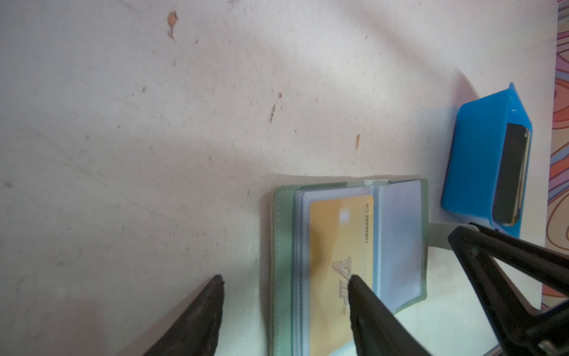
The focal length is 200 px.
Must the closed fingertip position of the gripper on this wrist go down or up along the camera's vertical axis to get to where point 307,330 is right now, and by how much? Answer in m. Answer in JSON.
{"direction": "down", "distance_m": 0.030}

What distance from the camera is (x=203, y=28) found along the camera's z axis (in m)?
0.091

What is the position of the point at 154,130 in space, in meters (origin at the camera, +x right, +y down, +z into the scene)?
(-0.055, -0.017, 0.083)

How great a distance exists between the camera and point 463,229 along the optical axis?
0.151 m

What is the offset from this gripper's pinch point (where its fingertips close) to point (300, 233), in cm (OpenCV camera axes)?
(0.9, -2.2, 1.3)

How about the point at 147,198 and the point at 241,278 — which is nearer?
the point at 147,198

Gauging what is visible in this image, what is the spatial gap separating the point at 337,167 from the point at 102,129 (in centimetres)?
11.9

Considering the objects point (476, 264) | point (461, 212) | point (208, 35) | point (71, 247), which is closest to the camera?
point (71, 247)

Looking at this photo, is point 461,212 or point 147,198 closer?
point 147,198

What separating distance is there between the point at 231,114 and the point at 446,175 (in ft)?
0.757

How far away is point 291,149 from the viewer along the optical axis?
0.378 feet

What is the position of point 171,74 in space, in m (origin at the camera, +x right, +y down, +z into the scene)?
(-0.050, -0.040, 0.085)

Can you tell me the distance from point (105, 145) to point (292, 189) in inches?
3.17

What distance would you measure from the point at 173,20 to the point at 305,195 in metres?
0.096

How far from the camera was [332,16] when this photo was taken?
128 millimetres

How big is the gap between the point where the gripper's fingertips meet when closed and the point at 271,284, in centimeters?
1.6

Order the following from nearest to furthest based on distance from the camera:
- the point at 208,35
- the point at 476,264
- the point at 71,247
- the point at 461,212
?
the point at 71,247 → the point at 208,35 → the point at 476,264 → the point at 461,212

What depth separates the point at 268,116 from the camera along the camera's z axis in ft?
0.353

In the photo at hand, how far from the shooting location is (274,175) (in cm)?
11.0

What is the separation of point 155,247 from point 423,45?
9.85 inches

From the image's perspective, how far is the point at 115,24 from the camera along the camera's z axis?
0.076 meters

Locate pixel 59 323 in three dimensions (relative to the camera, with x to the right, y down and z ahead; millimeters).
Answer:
(-81, 49, 71)

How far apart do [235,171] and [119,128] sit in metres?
0.048

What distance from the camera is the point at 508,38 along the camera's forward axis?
30.6cm

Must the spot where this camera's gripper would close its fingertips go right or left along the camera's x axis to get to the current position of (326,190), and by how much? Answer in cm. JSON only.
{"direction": "right", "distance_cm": 2.4}

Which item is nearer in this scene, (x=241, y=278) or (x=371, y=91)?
(x=241, y=278)

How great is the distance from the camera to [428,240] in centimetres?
18.1
